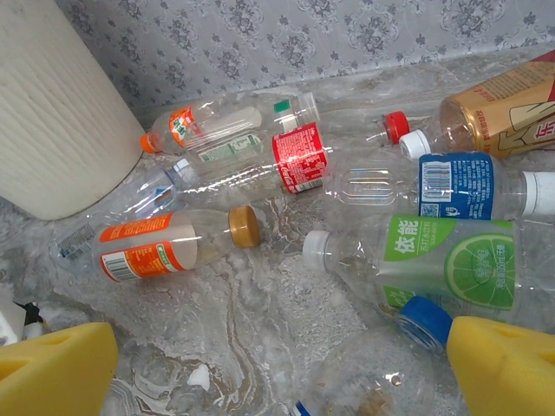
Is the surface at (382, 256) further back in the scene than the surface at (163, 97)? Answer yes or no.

No

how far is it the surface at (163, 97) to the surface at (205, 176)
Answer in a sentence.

Measured point to point, the surface at (163, 97) and the surface at (205, 176) are 34.3 centimetres apart.

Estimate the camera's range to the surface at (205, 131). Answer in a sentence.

The distance between the lens and the surface at (205, 131) is 43.1 centimetres.

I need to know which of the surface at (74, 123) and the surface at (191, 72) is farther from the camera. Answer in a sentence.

Between the surface at (74, 123) and the surface at (191, 72), the greater distance from the camera belongs to the surface at (191, 72).

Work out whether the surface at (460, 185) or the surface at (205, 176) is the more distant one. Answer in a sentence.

Of the surface at (460, 185) and the surface at (205, 176), the one farther from the camera is the surface at (205, 176).

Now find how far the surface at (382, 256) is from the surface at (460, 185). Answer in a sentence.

The distance of the surface at (460, 185) from the surface at (382, 256) is about 7.3 centimetres.

